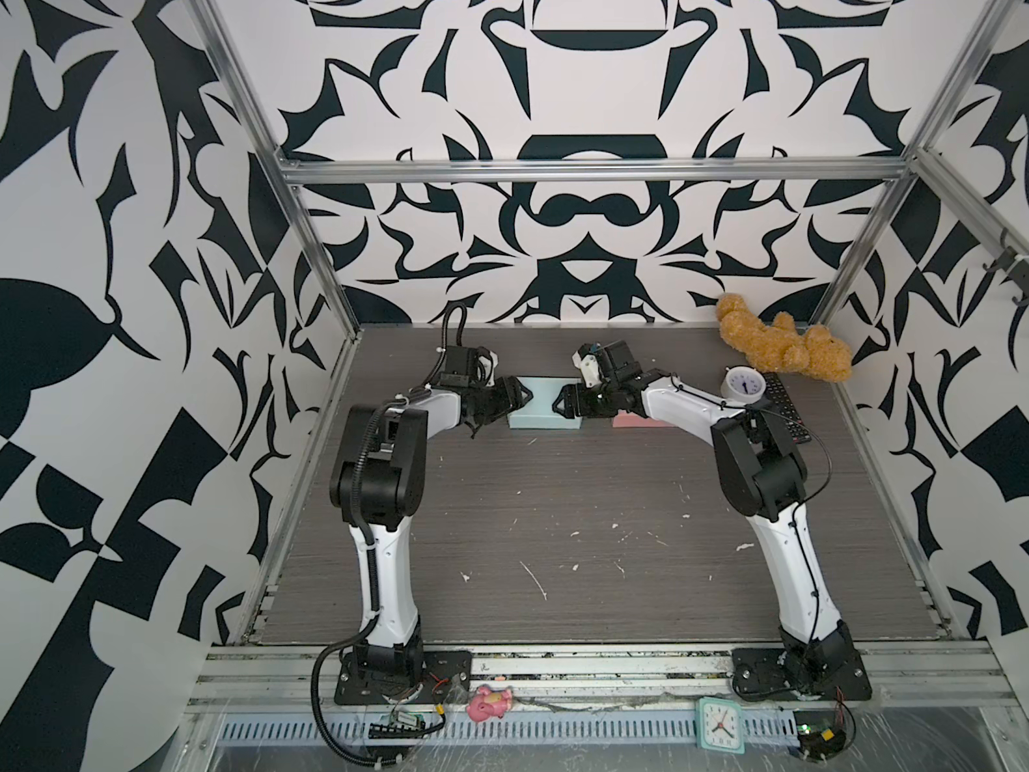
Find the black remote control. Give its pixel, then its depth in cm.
(795, 431), 103.6 cm
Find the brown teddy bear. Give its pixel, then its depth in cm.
(778, 345), 108.8 cm
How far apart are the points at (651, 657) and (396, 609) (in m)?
0.42
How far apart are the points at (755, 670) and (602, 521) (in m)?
0.33
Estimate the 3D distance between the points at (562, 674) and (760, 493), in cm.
43.4
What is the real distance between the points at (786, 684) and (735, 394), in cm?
54.4
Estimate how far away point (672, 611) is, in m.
0.82
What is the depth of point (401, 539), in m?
0.61
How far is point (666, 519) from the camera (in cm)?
93.2
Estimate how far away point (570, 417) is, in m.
0.96
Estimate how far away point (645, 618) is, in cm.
81.2
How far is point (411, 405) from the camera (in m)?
0.64
